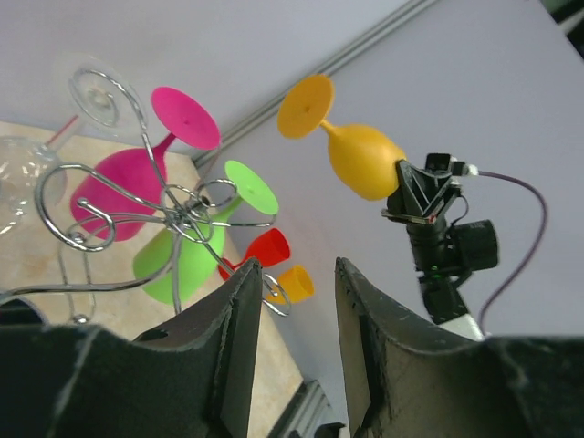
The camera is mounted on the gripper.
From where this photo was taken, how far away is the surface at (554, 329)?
80.9 cm
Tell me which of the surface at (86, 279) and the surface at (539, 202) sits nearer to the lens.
the surface at (86, 279)
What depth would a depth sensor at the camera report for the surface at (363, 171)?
42.9 cm
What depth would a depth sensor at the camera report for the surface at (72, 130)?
25.9 cm
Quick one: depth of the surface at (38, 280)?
48.8 cm
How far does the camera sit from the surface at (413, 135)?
89.0 cm
